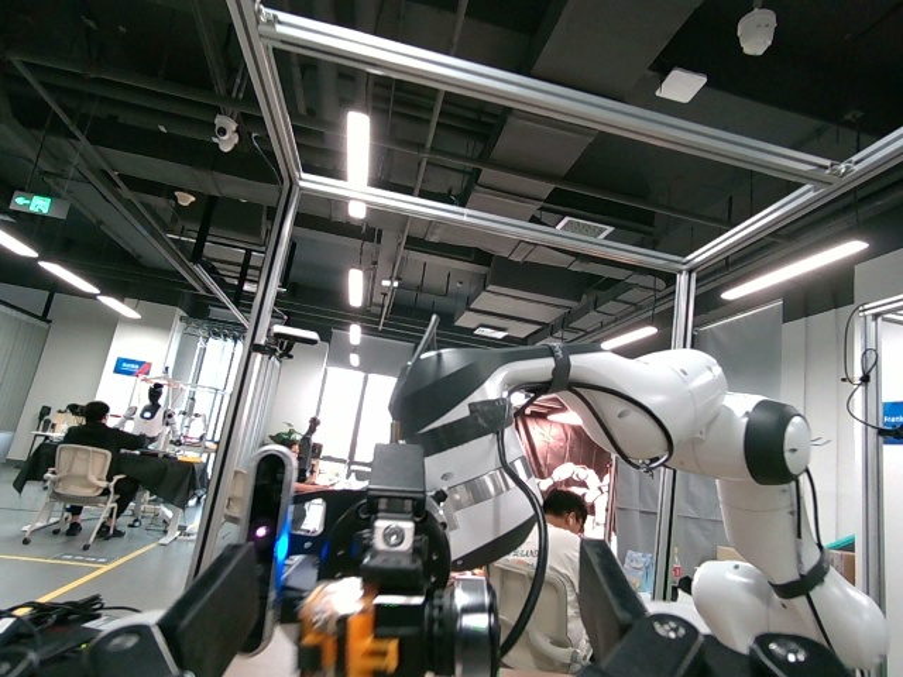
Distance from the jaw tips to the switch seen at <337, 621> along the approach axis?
about 38 millimetres

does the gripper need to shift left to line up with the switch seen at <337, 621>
yes

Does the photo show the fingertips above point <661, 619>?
yes

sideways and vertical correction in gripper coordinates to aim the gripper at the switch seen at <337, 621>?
left by 34 millimetres, then down by 46 millimetres

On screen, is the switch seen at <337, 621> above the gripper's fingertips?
no

